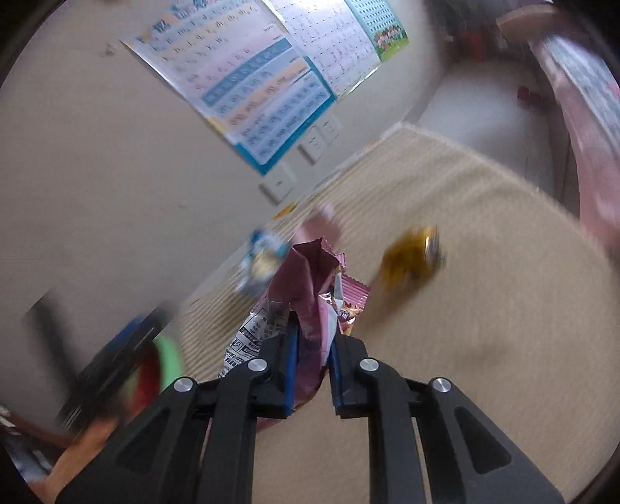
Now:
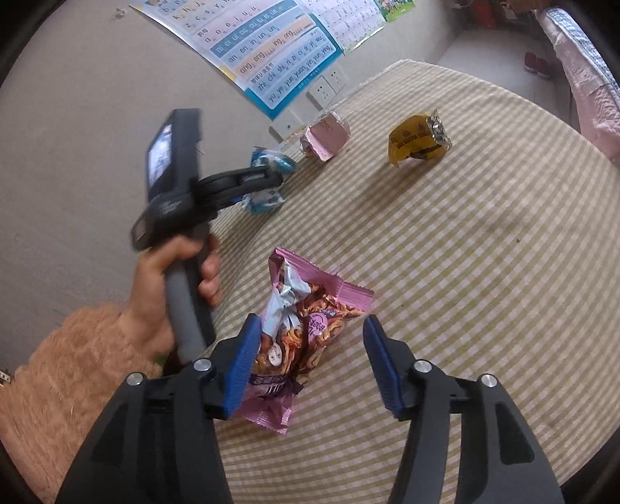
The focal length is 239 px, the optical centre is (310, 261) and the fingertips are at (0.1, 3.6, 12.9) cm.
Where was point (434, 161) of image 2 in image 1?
[425, 278]
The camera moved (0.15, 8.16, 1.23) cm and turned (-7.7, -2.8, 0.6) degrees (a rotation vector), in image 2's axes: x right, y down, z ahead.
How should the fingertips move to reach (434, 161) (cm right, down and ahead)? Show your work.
Match in image 1: (425, 278)
Lens distortion: too large to triangulate
Depth ~ 18.6 cm
Right of the camera ~ 11.5 cm
Down from the camera ~ -9.3 cm
Offset = (right, down, depth) - fingertips = (11.5, -9.3, 18.6) - (0.1, 3.6, 12.9) = (11.4, -12.9, 5.7) cm
Between the fingers? no
